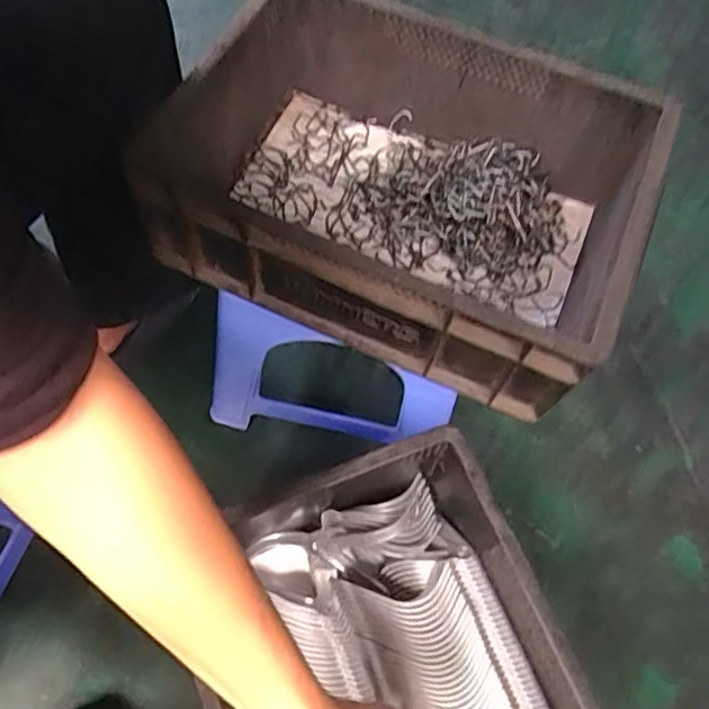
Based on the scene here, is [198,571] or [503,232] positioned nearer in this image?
[198,571]

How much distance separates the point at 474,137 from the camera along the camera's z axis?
0.58 m

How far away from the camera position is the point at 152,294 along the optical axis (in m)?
0.67

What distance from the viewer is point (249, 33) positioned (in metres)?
0.53

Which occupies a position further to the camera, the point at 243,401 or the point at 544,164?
the point at 243,401

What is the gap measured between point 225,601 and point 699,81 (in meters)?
1.07

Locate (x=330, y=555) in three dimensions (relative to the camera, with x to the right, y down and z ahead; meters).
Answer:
(-0.020, 0.167, 0.549)

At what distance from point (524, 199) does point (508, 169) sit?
0.095ft

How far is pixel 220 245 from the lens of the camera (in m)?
0.47

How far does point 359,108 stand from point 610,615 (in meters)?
0.57

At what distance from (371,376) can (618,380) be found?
1.003 ft

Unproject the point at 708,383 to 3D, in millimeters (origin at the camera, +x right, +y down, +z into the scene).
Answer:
(434, 35, 830)

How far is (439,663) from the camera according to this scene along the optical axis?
49.1 cm

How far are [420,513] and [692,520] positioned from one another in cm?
37.4

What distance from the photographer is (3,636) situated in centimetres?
62.9

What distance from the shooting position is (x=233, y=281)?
1.712 feet

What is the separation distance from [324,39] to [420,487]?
39.7cm

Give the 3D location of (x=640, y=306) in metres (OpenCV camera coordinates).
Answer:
(0.367, -0.062, 0.864)

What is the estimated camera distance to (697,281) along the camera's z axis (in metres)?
0.90

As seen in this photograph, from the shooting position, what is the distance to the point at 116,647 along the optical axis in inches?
24.27

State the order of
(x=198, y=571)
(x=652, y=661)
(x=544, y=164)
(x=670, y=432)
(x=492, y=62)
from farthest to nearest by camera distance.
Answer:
(x=670, y=432) > (x=652, y=661) > (x=544, y=164) > (x=492, y=62) > (x=198, y=571)

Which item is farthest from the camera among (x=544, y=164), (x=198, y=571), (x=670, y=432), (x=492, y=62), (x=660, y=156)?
(x=670, y=432)
